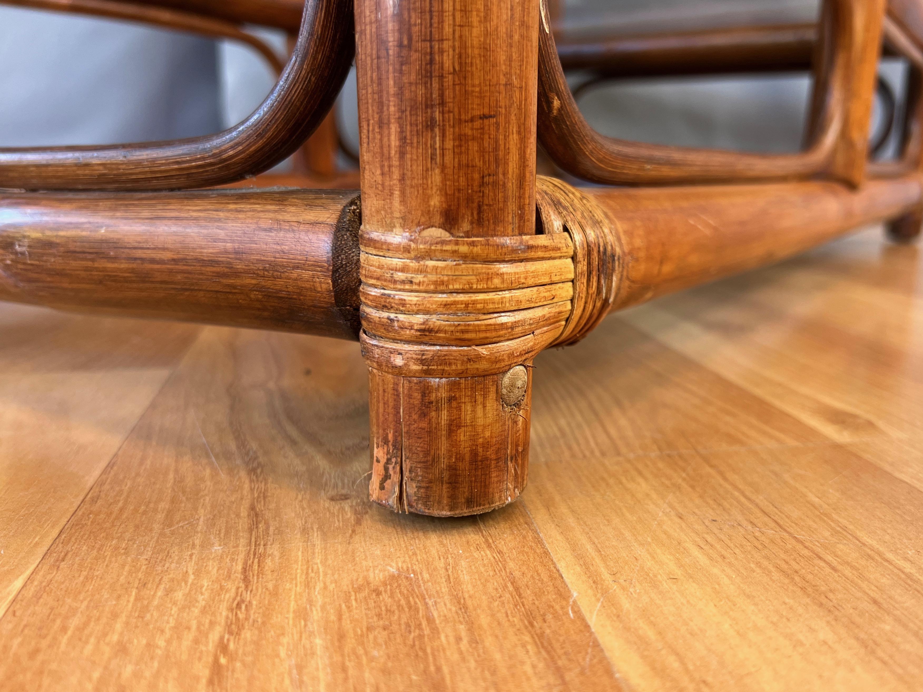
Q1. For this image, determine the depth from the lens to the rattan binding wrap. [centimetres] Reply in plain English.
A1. Depth: 23.2 cm.

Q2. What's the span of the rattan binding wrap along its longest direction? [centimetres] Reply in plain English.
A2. close to 6.2 cm

